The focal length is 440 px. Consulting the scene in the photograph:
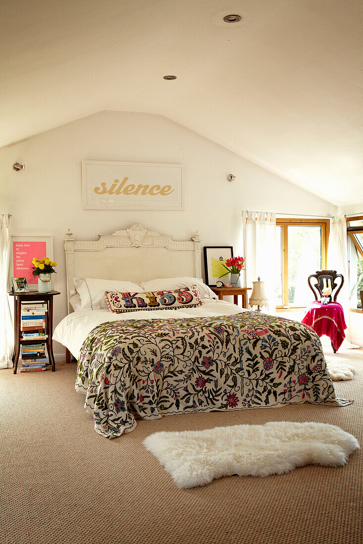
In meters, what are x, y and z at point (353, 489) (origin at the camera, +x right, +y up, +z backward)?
(0.84, -1.05, -2.14)

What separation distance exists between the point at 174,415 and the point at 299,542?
1472 millimetres

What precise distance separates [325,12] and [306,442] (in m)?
2.58

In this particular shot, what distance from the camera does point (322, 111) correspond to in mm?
3924

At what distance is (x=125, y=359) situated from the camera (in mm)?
3002

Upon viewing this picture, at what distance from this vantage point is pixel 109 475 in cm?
231

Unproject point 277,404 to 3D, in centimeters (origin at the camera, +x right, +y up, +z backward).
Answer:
(71, -99, -329)

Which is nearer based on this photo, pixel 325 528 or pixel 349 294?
pixel 325 528

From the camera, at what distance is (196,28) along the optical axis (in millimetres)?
3000

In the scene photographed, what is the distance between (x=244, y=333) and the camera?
3.34 metres

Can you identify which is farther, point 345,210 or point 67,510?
point 345,210

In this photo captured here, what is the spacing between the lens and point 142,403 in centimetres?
304

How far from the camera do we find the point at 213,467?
2.28m

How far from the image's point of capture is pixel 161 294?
15.4 ft

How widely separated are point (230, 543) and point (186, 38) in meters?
3.11

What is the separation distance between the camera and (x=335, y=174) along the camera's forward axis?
5254 mm

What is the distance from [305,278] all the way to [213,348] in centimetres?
346

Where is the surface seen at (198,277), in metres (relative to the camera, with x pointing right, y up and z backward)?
(0.21, -0.07, -5.58)

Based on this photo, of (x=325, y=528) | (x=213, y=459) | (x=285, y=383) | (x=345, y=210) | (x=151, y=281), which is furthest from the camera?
(x=345, y=210)

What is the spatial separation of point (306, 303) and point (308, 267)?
20.1 inches

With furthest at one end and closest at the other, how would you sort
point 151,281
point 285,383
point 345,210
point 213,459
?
1. point 345,210
2. point 151,281
3. point 285,383
4. point 213,459

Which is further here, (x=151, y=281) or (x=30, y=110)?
(x=151, y=281)

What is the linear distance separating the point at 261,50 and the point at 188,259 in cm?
275
